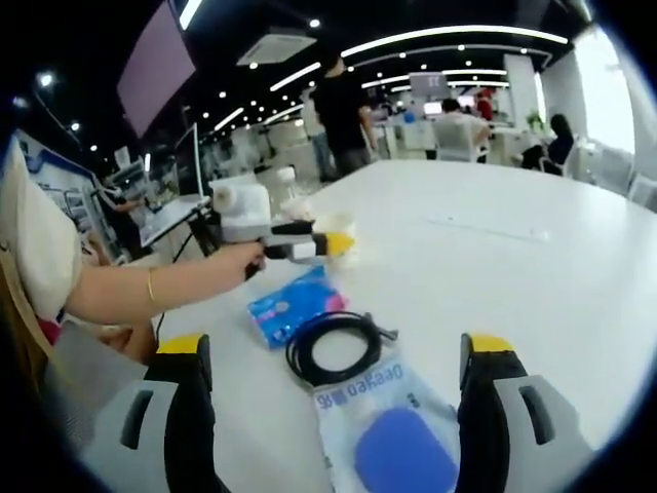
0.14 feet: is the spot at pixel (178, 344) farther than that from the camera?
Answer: Yes.
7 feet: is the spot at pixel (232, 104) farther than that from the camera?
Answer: Yes.
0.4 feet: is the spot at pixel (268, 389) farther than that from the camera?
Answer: Yes.
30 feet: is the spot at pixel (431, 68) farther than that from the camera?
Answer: No.
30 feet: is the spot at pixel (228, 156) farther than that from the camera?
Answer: No.
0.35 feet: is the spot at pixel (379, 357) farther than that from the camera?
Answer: Yes.
